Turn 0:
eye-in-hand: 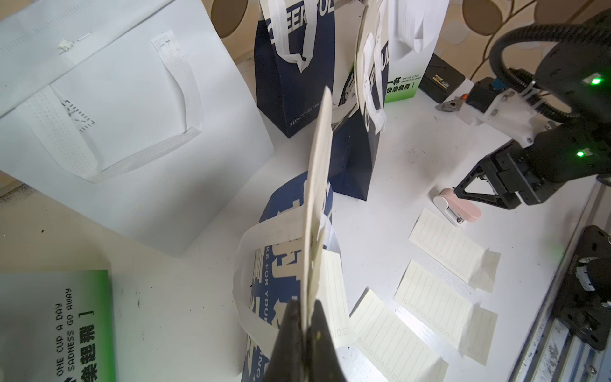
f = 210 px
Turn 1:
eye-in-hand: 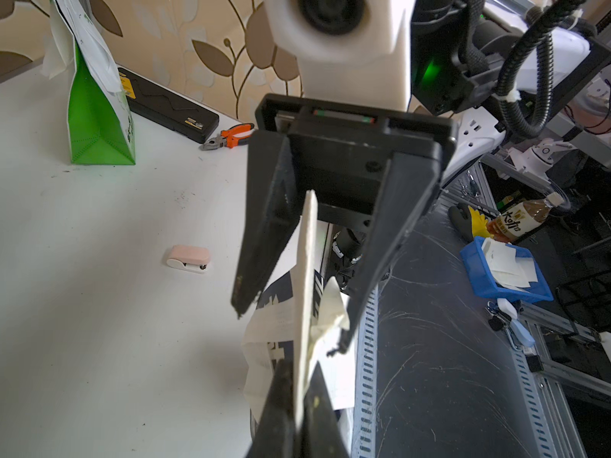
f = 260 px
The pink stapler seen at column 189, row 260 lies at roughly 41.1 centimetres from the camera.
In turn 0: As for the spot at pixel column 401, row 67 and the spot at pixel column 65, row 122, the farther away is the spot at pixel column 401, row 67.
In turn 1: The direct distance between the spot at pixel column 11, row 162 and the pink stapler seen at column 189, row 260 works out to 32.9 centimetres.
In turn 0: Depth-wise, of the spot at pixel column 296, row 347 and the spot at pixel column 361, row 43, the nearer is the spot at pixel column 296, row 347.
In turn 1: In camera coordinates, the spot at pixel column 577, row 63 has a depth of 30.3 centimetres.
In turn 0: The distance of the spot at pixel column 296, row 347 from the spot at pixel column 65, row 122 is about 25.6 centimetres.
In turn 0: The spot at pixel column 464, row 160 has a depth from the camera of 42.9 centimetres.
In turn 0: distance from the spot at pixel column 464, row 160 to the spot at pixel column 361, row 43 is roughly 37.9 centimetres
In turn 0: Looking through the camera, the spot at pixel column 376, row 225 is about 36.4 centimetres away.
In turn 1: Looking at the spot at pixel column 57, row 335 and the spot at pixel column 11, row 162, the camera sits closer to the spot at pixel column 57, row 335.
